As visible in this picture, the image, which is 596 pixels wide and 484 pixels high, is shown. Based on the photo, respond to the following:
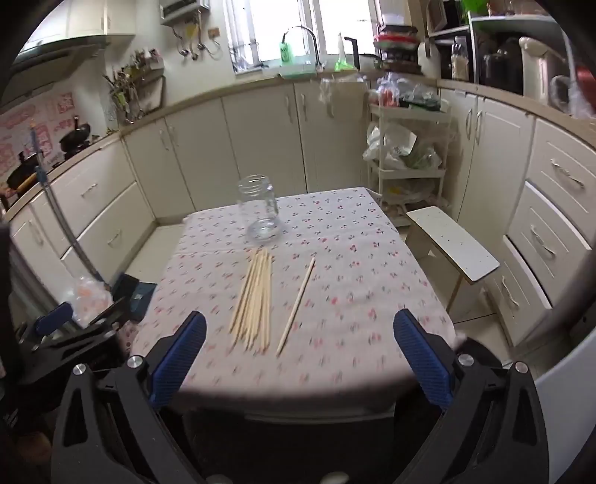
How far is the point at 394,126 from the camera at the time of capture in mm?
777

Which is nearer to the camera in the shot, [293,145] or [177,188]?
[293,145]

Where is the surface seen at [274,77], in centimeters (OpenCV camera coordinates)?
(-11.8, -80.4, 84.2)

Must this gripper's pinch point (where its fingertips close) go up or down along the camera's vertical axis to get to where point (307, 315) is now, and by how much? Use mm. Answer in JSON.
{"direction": "down", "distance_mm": 60}

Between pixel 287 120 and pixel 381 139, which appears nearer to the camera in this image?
pixel 381 139

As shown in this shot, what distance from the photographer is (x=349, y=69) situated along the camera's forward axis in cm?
78.1

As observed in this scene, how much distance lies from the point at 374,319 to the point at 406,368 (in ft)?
0.281

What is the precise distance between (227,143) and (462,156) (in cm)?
116.7

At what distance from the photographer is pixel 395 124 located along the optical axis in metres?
0.773

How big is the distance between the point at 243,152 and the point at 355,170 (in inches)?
23.74

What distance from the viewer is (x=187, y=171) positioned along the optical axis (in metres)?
1.185

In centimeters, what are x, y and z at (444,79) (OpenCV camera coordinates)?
(71.0, -83.8, 71.8)

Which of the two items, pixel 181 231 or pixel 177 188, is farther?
pixel 181 231

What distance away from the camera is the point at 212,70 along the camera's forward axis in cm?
118.6

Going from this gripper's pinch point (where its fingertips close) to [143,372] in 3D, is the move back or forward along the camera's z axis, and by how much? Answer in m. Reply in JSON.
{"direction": "back", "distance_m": 0.068}

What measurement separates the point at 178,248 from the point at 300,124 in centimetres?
84.4

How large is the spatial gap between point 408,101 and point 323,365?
3.057 ft

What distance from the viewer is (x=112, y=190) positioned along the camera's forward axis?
1.007 m

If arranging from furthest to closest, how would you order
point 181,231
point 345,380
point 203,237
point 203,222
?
point 181,231 > point 203,222 > point 203,237 > point 345,380

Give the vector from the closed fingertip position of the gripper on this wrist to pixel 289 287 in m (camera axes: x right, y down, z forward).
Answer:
(-0.018, 0.026, 0.241)

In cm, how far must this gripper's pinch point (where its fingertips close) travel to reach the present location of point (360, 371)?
17.5

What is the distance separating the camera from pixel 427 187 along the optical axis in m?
0.987

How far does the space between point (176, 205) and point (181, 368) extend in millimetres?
1527

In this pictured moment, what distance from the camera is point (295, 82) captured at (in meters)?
0.859

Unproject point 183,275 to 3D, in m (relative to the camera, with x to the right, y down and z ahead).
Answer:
(-0.236, 0.052, 0.419)

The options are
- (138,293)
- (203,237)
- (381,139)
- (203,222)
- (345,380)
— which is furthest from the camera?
(138,293)

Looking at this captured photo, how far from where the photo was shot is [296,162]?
1.139 m
